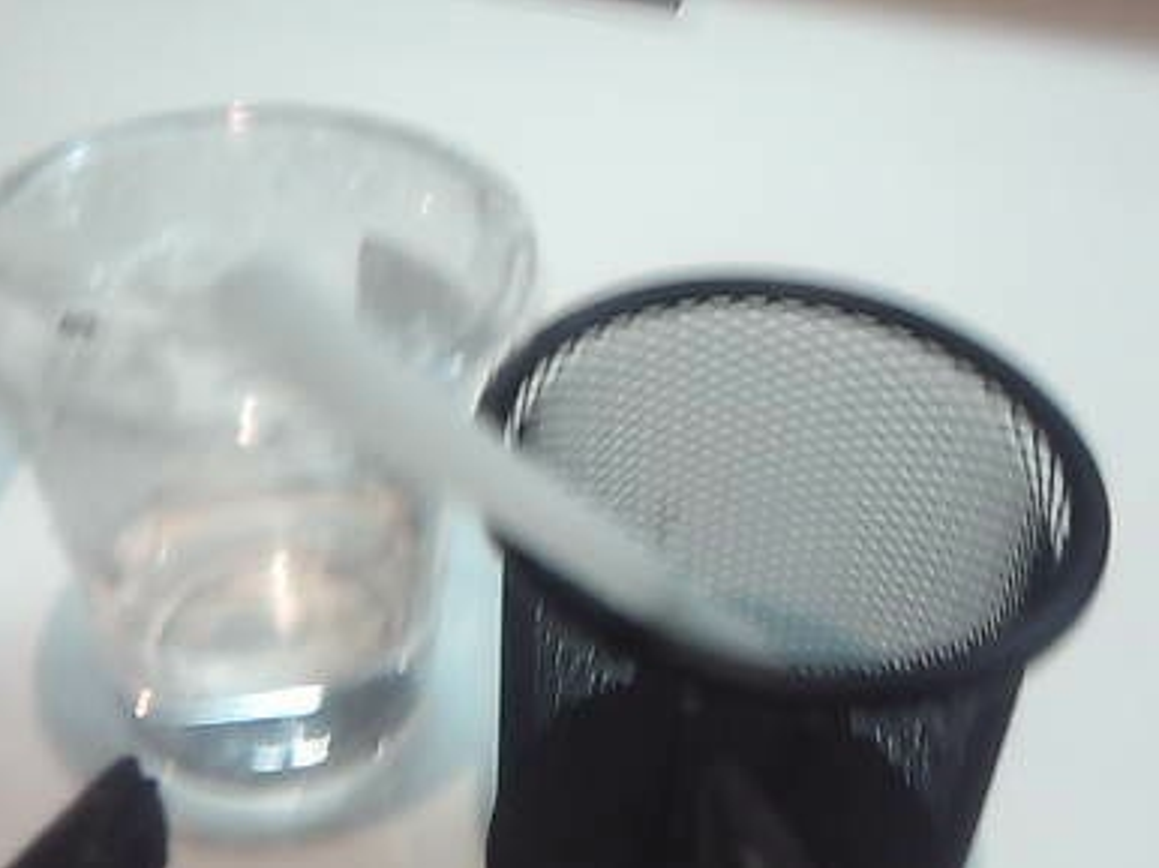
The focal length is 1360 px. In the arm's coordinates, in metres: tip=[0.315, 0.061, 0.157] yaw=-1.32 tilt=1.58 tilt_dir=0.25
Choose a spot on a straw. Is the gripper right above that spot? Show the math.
Straw: at (490, 470)
Going straight down, the gripper lands: below the image
Gap right in the image ≈ 0.001 m
Gap up in the image ≈ 0.084 m
Image right, in the arm's axes = (cos(yaw), sin(yaw)) = (cos(-1.32), sin(-1.32)) = (0.248, -0.969)
Image up, in the arm's axes = (-sin(yaw), cos(yaw)) = (0.969, 0.248)
Move = gap right * image right + gap up * image up = 0.001 * (0.248, -0.969) + 0.084 * (0.969, 0.248) = (0.082, 0.020) m
New position = tip + move = (0.315, 0.061) + (0.082, 0.020) = (0.397, 0.081) m
Distance to move = sqrt(0.082^2 + 0.020^2) = 0.084 m
Lined up (within 0.02 m)? 0.084 >= 0.02, so no
